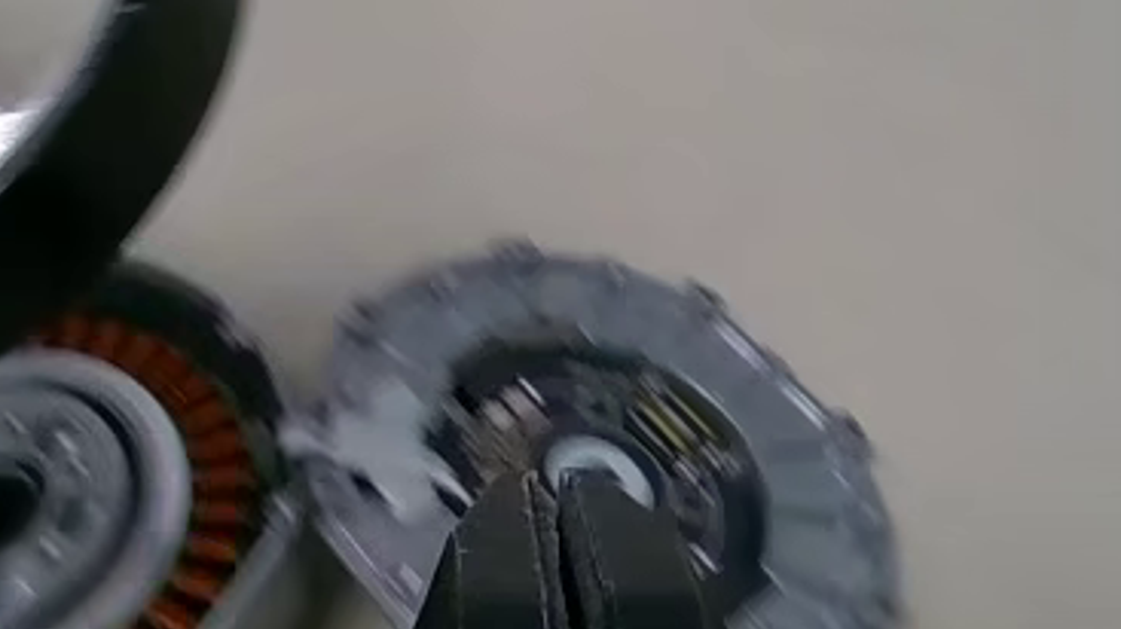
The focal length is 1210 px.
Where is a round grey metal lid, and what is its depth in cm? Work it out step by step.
Pixel: (508, 358)
Edge pixels: (324, 393), (892, 552)
Size in pixels = √((892 - 324)² + (552 - 393)²) = 590 px
True size ≈ 7.7 cm
Distance from the camera = focal length · true size / size in pixels = 1210 · 7.7 / 590 = 15.8 cm
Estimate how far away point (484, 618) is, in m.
0.074
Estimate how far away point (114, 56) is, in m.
0.094
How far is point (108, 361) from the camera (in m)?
0.169
